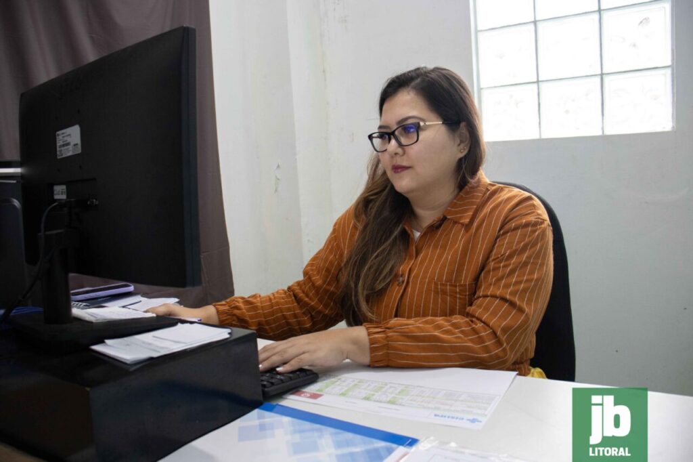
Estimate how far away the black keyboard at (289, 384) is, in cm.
93.2
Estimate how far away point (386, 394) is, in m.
0.911
